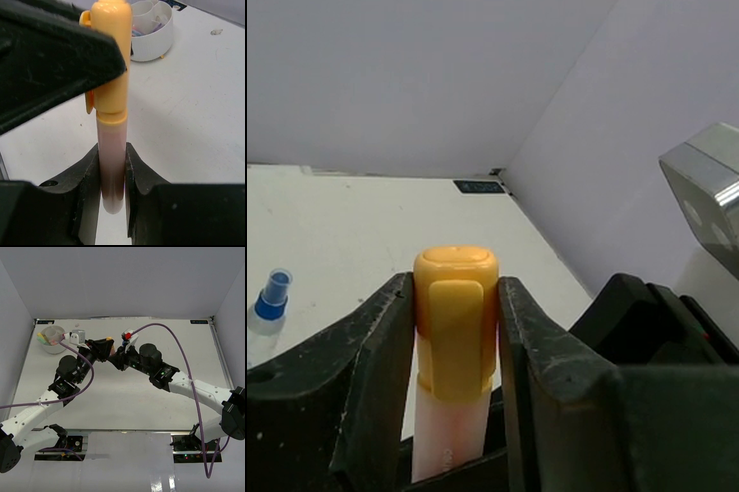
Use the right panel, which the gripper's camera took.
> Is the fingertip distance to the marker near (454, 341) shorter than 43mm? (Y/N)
Y
